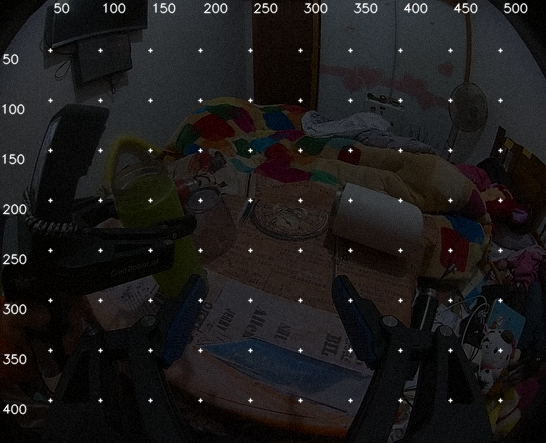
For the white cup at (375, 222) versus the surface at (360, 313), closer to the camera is the surface at (360, 313).
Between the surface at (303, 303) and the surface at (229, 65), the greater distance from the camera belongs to the surface at (229, 65).
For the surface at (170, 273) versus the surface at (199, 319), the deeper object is the surface at (199, 319).
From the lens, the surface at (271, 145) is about 0.748 m away.
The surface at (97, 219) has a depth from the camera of 0.149 m.
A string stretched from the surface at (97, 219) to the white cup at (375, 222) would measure 0.323 m.
